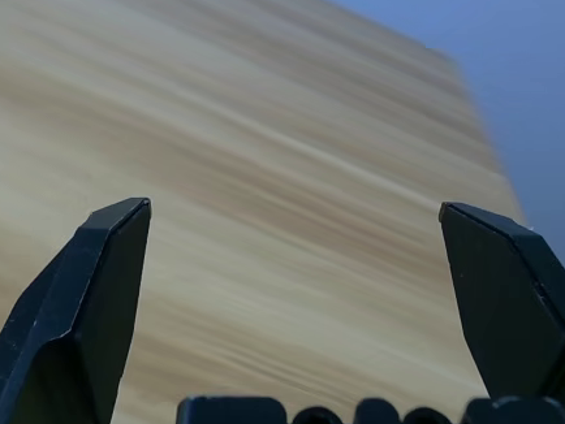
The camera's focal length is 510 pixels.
Is point x=16, y=203 nearer the camera than point x=237, y=410 is?
Answer:
Nope.
Depth to point x=277, y=290, please. (Unit: centimetres)
Answer:
35.3 cm.
I need to know which of point x=503, y=286 and point x=262, y=291 is farther from the camera.
Answer:
Point x=262, y=291.
Of the two, point x=490, y=51 and point x=72, y=211, which one is farther back?
Answer:
Point x=490, y=51.
